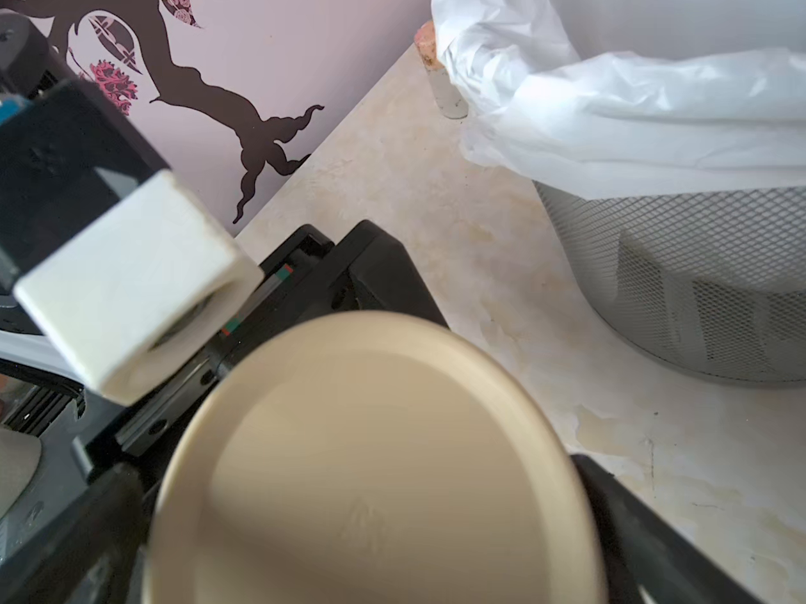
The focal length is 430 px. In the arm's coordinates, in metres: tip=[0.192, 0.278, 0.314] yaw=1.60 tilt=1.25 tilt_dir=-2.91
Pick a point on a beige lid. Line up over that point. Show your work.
Beige lid: at (411, 493)
Where the gripper would land: (354, 486)
Gap right in the picture: about 0.017 m
Gap up in the picture: about -0.005 m
Picture right, in the arm's axes = (cos(yaw), sin(yaw)) = (cos(1.60), sin(1.60)) = (-0.029, 1.000)
Picture up, in the arm's axes = (-sin(yaw), cos(yaw)) = (-1.000, -0.029)
Move = gap right * picture right + gap up * picture up = 0.017 * (-0.029, 1.000) + (-0.005) * (-1.000, -0.029) = (0.005, 0.017) m
Target = tip + move = (0.192, 0.278) + (0.005, 0.017) = (0.197, 0.295) m
Distance to move = sqrt(0.005^2 + 0.017^2) = 0.018 m
Lined up before moving (within 0.02 m)? 0.018 < 0.02, so yes
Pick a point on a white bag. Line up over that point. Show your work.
White bag: at (710, 29)
Where the gripper would land: (354, 486)
Gap right in the picture: about 0.189 m
Gap up in the picture: about 0.257 m
Picture right, in the arm's axes = (cos(yaw), sin(yaw)) = (cos(1.60), sin(1.60)) = (-0.029, 1.000)
Picture up, in the arm's axes = (-sin(yaw), cos(yaw)) = (-1.000, -0.029)
Move = gap right * picture right + gap up * picture up = 0.189 * (-0.029, 1.000) + 0.257 * (-1.000, -0.029) = (-0.262, 0.182) m
Target = tip + move = (0.192, 0.278) + (-0.262, 0.182) = (-0.070, 0.460) m
Distance to move = sqrt((-0.262)^2 + 0.182^2) = 0.319 m
Lined up before moving (within 0.02 m)? 0.319 >= 0.02, so no
